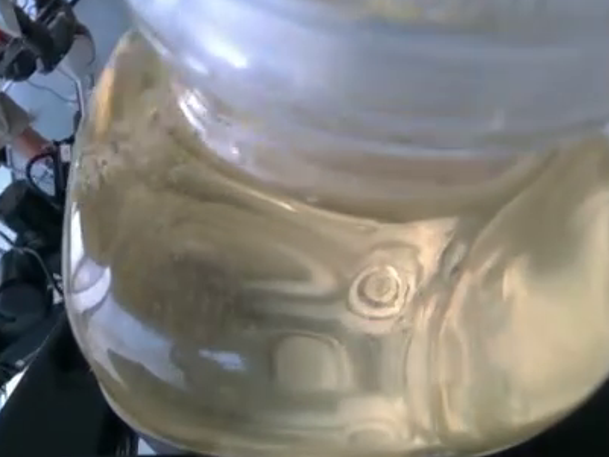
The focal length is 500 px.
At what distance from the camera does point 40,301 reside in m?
0.596

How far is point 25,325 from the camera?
608mm

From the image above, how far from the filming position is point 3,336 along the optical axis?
1.986 feet

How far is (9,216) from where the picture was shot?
54.3 centimetres

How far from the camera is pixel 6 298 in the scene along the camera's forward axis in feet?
1.901

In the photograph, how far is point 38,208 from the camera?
0.556 meters
